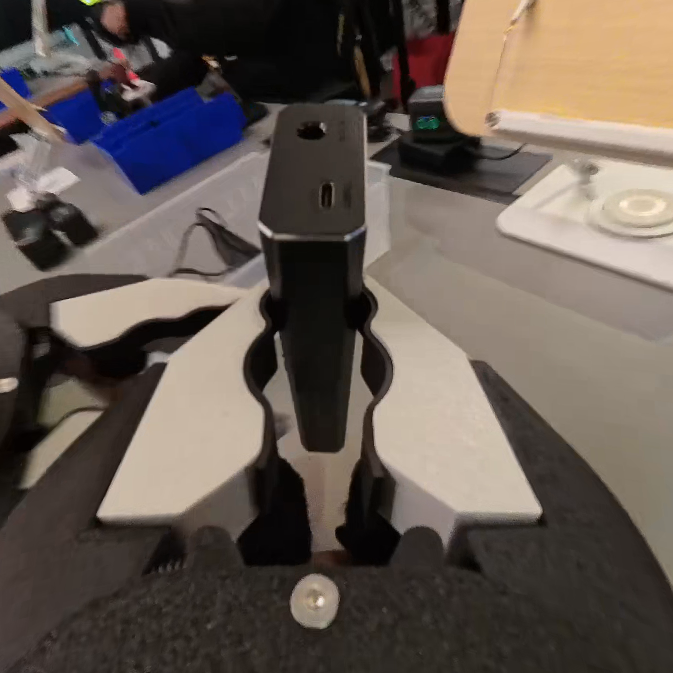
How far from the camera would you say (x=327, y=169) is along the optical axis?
9.4 centimetres

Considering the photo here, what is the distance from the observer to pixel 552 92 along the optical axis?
32.3cm

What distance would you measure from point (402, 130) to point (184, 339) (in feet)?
2.10

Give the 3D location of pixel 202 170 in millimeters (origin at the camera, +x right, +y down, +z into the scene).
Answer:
(-286, -355, 840)

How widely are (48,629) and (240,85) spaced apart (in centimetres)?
119.7

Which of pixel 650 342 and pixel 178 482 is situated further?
pixel 650 342

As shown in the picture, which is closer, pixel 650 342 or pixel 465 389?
pixel 465 389

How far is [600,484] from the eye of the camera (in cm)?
7.0

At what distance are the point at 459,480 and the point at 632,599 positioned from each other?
2.5cm

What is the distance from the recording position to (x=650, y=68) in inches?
10.92

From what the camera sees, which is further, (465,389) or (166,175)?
(166,175)

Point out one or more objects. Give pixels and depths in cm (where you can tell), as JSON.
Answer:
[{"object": "pale bin", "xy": [153, 240], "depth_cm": 47.2}, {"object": "blue bins", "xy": [174, 145], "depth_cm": 82.0}, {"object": "dark cable", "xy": [218, 231]}, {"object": "hub", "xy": [310, 193], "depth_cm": 9.0}]

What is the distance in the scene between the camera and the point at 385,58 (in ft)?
9.33

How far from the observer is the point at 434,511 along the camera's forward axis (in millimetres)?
66

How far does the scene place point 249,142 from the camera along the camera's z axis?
889mm

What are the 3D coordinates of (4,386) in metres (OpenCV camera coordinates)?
(-0.125, 0.018, 0.149)

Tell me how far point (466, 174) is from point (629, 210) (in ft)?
0.67

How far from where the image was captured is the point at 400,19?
3.149ft
